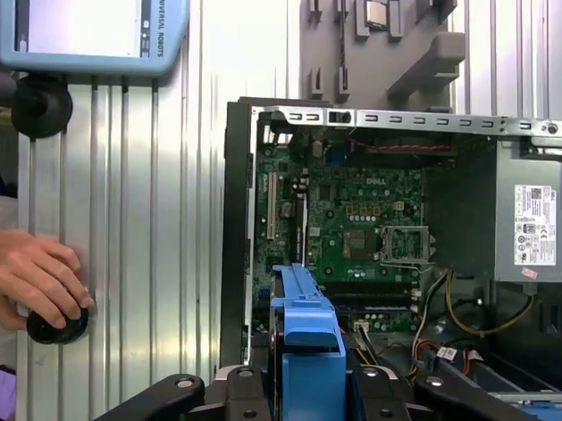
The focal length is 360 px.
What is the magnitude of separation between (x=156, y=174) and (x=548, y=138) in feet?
1.450

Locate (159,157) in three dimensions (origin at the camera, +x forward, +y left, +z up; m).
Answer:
(0.477, 0.164, 0.072)

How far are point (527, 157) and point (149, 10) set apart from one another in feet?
1.532

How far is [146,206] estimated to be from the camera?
1.554 feet

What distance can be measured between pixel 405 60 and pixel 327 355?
0.481 meters

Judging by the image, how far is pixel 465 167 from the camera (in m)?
0.393

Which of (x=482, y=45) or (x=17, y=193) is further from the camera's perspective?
(x=482, y=45)

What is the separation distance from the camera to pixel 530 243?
0.339 metres

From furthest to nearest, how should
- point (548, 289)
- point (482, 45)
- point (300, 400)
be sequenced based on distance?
point (482, 45) → point (548, 289) → point (300, 400)

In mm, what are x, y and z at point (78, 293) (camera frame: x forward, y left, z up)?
(424, 246, -101)

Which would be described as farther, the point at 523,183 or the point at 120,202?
the point at 120,202

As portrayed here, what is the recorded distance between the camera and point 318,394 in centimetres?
11.8

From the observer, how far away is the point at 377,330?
0.463 meters

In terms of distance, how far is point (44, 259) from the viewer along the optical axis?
415mm

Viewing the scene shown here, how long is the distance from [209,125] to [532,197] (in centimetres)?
38.3

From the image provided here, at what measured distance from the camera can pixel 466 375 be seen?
39.8 centimetres

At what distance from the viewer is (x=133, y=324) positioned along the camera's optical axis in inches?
18.43

